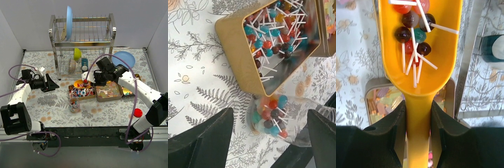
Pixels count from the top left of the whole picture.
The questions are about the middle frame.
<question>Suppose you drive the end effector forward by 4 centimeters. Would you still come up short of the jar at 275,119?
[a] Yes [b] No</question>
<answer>[a]</answer>
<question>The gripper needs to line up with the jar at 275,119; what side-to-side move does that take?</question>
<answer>right: 0.7 centimeters</answer>
